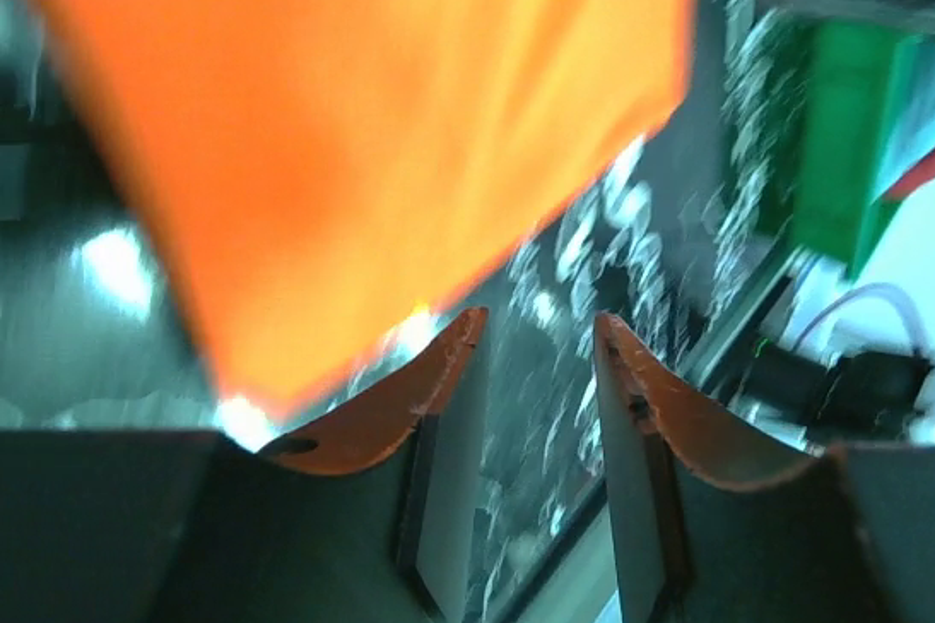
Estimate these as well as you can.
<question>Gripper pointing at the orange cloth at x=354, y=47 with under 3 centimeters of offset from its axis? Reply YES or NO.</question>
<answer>NO</answer>
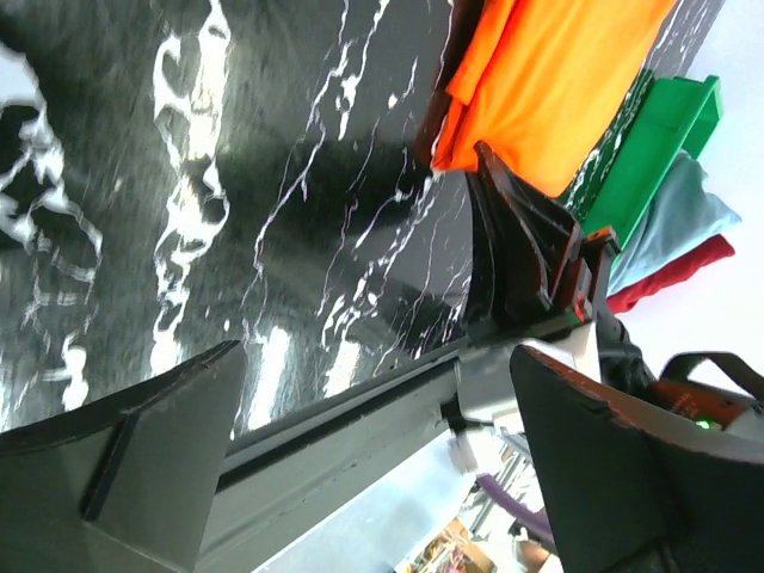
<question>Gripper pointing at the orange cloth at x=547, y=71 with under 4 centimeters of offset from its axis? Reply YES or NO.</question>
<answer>NO</answer>
